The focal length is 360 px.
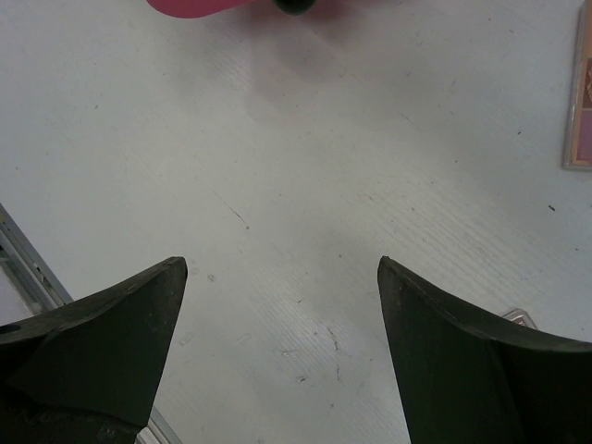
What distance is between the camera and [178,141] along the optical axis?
0.30 m

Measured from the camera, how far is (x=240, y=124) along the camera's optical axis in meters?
0.28

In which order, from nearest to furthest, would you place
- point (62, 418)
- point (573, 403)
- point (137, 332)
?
point (573, 403), point (62, 418), point (137, 332)

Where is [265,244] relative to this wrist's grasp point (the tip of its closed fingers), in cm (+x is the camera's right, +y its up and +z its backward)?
(-1.6, 0.4, -11.9)

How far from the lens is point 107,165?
31.3 centimetres

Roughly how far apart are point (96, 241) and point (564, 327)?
0.35m

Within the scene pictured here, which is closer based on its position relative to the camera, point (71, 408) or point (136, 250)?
point (71, 408)

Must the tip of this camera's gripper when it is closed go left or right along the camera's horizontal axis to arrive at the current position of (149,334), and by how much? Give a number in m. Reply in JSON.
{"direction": "left", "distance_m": 0.040}

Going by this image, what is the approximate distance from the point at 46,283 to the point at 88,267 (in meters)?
0.05

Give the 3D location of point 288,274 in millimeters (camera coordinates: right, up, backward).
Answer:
(-6, -34, -262)

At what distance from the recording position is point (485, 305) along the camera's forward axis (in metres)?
0.23

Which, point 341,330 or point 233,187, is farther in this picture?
point 233,187

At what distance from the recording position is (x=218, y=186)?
0.28 metres

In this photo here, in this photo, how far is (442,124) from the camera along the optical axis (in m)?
0.24

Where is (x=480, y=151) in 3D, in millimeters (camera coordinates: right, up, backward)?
(120, 50, -235)

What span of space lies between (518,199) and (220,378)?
0.24 meters

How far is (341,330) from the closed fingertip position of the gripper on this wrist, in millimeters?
119

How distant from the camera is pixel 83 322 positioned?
8.1 centimetres

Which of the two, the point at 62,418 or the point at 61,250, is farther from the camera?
the point at 61,250

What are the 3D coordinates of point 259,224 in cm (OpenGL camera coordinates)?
(-2.7, 0.2, -27.1)

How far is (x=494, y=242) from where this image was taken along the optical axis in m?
0.23

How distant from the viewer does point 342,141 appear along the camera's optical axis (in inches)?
10.22

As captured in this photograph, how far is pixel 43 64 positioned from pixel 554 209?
1.455 feet

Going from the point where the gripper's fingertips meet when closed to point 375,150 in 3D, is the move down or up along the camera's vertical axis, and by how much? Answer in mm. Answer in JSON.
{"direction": "up", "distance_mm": 70}

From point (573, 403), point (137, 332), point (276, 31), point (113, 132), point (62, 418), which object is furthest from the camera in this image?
point (113, 132)

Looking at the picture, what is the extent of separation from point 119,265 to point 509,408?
30.2cm

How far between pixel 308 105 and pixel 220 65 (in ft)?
0.28
